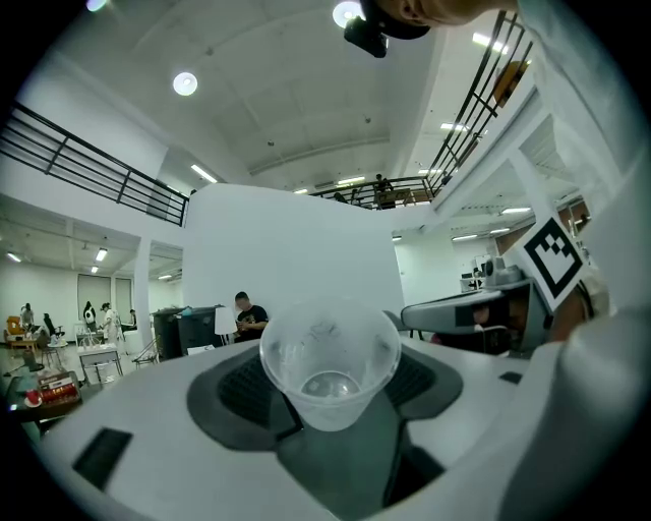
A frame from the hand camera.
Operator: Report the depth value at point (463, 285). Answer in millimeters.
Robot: 4429 mm
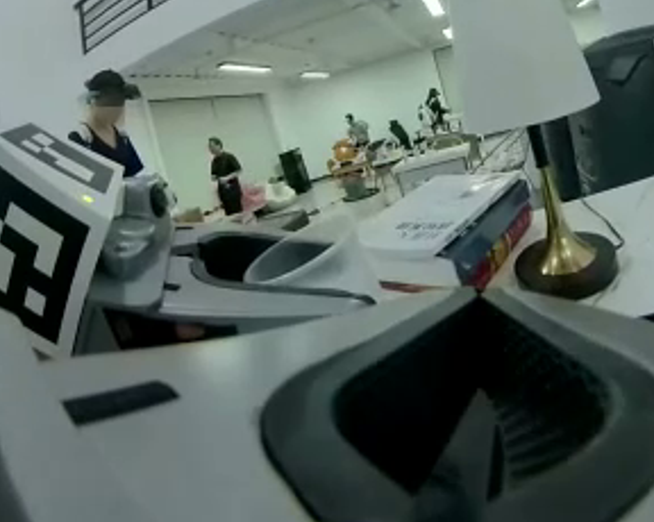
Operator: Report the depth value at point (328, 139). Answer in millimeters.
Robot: 6549 mm
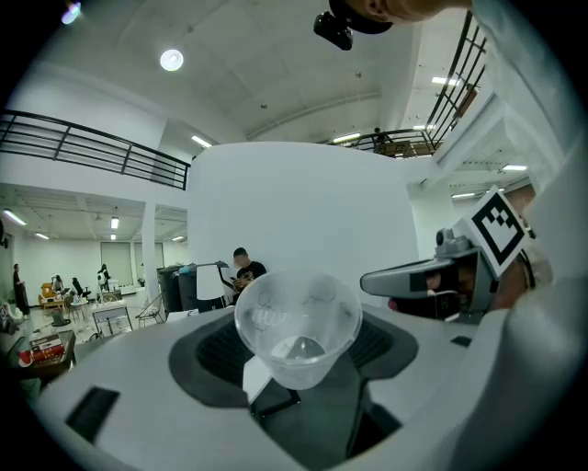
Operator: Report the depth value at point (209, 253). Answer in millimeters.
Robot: 2394 mm
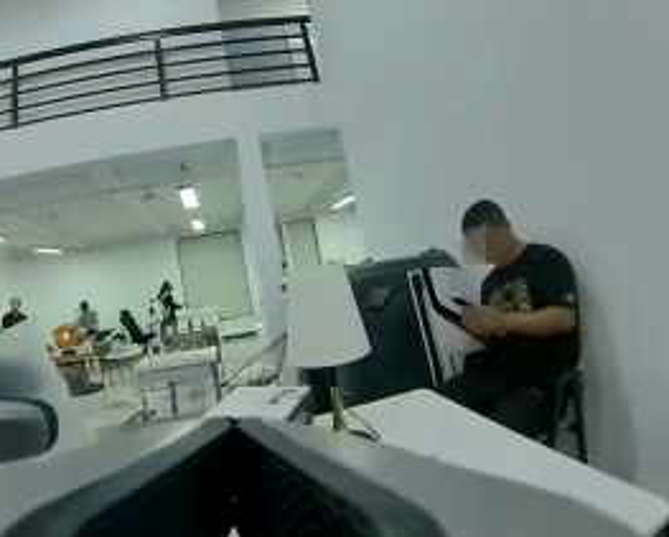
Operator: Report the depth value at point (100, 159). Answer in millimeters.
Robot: 2875 mm
